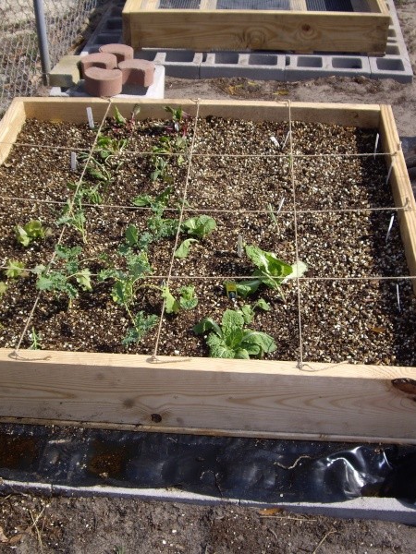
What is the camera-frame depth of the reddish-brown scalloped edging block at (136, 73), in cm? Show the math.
Edge pixels: (118, 66), (155, 66)
Actual span across the view ≈ 24.3 cm
Span in pixels = 155 − 118 = 37 px
Focal length ≈ 670 px
Distance from the camera = focal length × actual span ÷ span in pixels = 670 × 24.3 ÷ 37 = 440.0 cm
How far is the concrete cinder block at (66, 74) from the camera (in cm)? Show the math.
Edge pixels: (65, 55), (65, 89)
Actual span across the view ≈ 23.6 cm
Span in pixels = 89 − 55 = 34 px
Distance from the camera = focal length × actual span ÷ span in pixels = 670 × 23.6 ÷ 34 = 465.1 cm
